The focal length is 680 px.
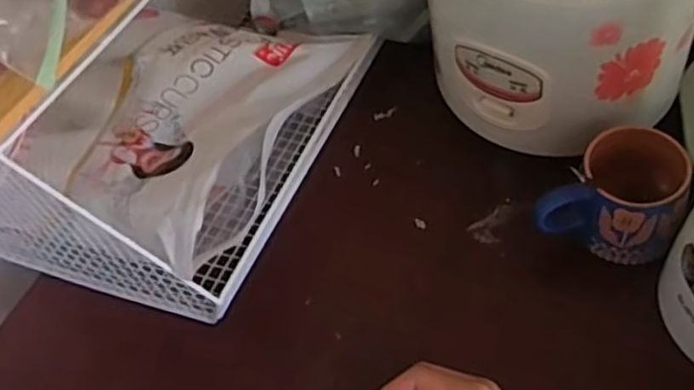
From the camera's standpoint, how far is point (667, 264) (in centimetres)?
53.4

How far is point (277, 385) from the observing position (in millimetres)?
578

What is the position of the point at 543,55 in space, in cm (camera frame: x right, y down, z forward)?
(16.0, -11.4, 53.1)

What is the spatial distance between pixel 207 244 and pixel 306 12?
283mm

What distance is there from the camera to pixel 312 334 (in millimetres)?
593

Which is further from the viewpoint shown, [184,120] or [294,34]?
[294,34]

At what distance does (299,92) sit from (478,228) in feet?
0.67

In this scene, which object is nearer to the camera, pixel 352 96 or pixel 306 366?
pixel 306 366

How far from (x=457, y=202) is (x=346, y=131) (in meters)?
0.15

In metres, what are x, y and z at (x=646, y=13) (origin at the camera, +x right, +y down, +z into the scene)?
(0.224, -0.136, 0.474)

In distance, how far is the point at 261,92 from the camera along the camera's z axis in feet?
1.97

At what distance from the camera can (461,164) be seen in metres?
0.66

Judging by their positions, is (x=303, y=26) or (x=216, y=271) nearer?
(x=216, y=271)

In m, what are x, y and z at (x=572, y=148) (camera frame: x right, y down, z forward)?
(0.208, -0.043, 0.601)

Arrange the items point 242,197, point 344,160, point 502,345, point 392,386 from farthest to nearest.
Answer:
point 344,160
point 242,197
point 502,345
point 392,386

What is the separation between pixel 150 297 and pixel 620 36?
448 mm

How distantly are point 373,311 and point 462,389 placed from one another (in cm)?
14.5

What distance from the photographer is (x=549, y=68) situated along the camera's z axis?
53.6cm

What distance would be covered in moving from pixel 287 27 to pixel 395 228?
0.26 m

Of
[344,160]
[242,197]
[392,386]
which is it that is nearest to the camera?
[392,386]

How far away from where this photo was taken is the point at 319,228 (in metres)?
0.66

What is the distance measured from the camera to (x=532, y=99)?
1.824ft

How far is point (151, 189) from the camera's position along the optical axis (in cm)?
54.4
